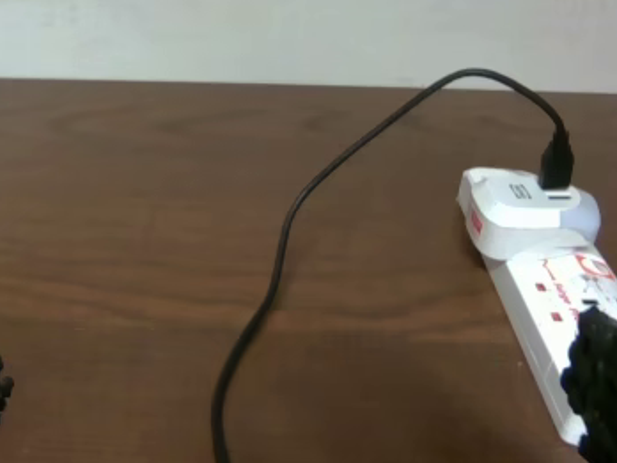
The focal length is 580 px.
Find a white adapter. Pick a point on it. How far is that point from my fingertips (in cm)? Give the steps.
Where the fingertips would meet: at (261, 384), depth: about 9.5 cm
White adapter: at (534, 226), depth: about 32.3 cm
Forward = object depth - fingertip depth = 32.3 - 9.5 = 22.8 cm
Right of the fingertips: about 15.3 cm
Down from the fingertips: about -0.5 cm
Total distance = sqrt(forward^2 + right^2 + down^2) = sqrt(22.8^2 + 15.3^2 + (-0.5)^2) = 27.5 cm
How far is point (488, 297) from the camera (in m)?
0.34
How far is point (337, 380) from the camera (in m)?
0.29
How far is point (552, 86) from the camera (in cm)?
61.1
